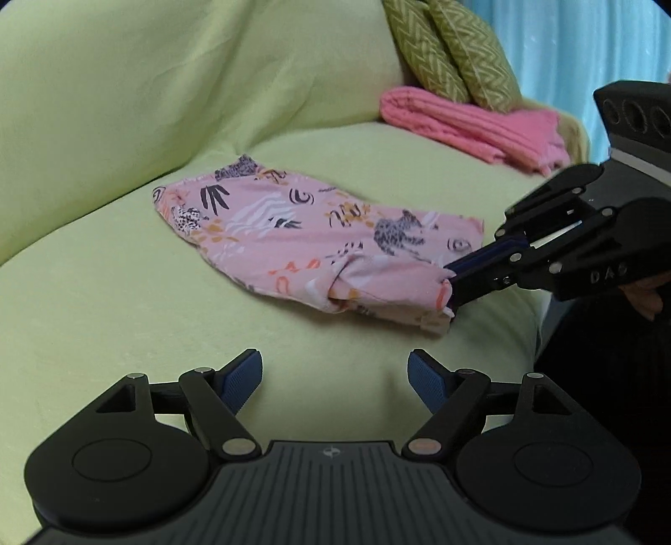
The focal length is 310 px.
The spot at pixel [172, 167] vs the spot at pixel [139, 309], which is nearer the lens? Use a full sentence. Between the spot at pixel [172, 167] and the spot at pixel [139, 309], the one that comes first in depth is the spot at pixel [139, 309].
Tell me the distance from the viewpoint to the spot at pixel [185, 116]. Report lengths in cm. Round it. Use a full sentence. The distance from the camera to the spot at pixel [185, 116] is 52 centimeters.
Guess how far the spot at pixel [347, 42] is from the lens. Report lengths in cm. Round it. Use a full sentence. The z-distance from the camera to the spot at pixel [347, 42] is 64 centimeters.
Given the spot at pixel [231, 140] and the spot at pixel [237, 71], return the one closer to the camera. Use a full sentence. Comparing how far the spot at pixel [231, 140] and the spot at pixel [237, 71] are from the camera, the nearer is the spot at pixel [237, 71].
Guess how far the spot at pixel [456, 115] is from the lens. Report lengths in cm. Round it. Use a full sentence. The spot at pixel [456, 115] sits 70 centimeters from the camera.
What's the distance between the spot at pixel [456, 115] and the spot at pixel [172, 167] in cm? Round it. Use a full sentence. Taking depth into account, the spot at pixel [456, 115] and the spot at pixel [172, 167] are 71 centimeters apart.
